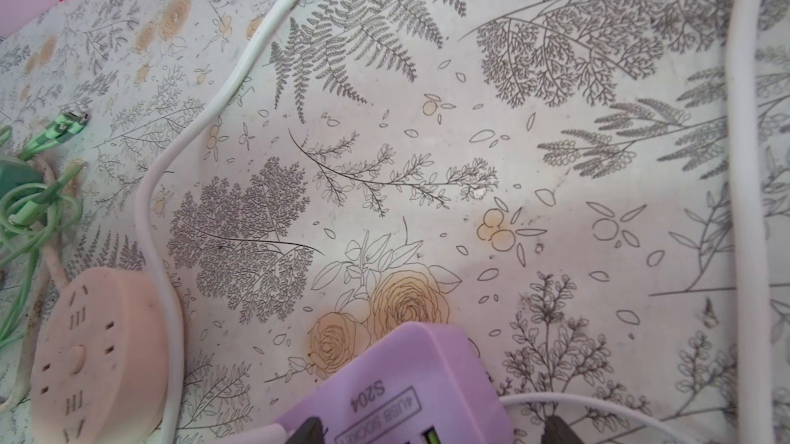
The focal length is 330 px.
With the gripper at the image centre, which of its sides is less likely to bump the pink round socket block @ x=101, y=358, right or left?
right
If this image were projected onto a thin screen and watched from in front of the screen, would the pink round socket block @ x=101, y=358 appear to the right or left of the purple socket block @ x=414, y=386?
left
